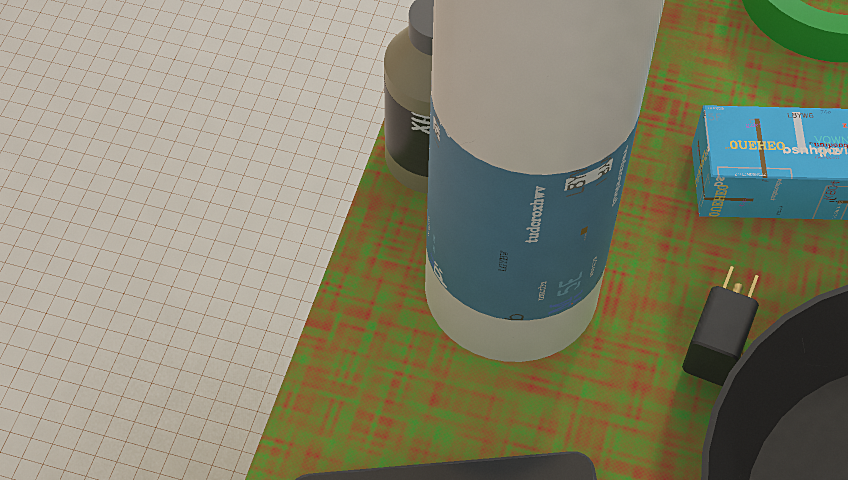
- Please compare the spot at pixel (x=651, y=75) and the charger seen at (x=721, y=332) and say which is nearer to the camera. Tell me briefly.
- The charger seen at (x=721, y=332).
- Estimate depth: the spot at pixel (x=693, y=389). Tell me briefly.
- I'd say 69.9cm.
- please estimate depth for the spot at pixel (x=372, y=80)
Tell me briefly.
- 192.9cm.
